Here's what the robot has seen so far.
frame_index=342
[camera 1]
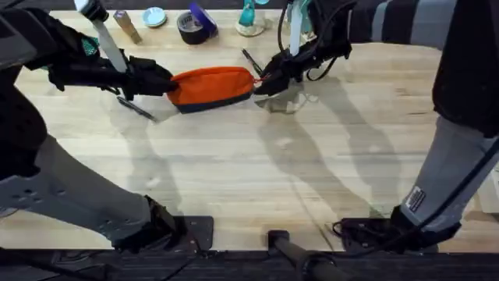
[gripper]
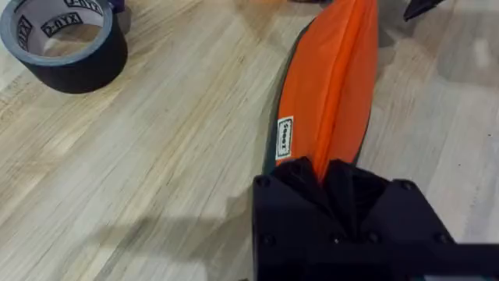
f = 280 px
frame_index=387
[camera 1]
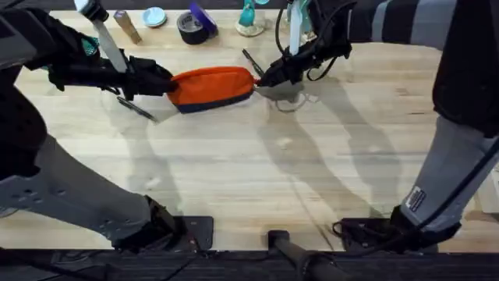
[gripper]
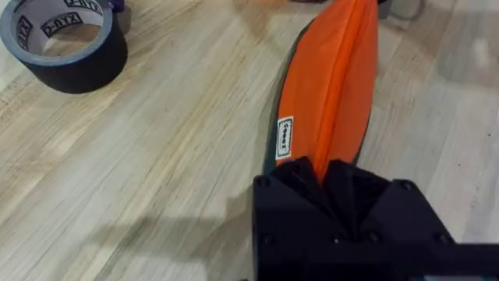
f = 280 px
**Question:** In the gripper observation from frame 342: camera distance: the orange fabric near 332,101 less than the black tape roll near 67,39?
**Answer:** yes

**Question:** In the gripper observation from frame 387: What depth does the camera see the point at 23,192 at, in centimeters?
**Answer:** about 24.8 cm

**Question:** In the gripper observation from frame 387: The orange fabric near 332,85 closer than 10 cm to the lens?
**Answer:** no

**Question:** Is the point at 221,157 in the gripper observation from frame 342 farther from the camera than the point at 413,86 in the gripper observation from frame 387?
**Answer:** no

